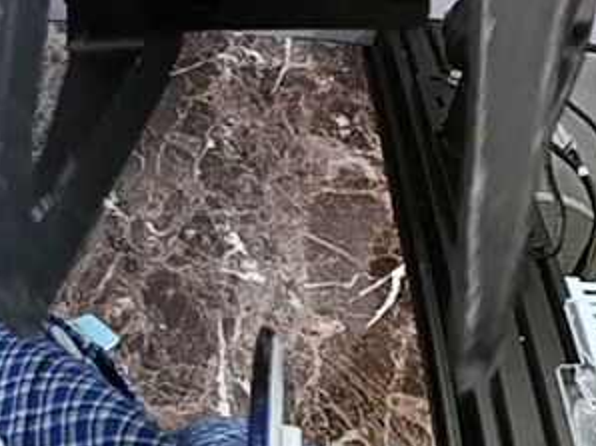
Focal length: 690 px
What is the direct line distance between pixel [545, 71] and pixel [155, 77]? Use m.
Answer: 0.083
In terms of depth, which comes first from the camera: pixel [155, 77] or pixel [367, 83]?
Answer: pixel [155, 77]
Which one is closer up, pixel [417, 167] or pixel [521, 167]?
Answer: pixel [521, 167]
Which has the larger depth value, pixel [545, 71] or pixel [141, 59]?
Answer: pixel [141, 59]
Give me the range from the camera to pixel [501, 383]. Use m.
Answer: 0.392
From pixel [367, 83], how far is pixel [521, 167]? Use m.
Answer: 0.534
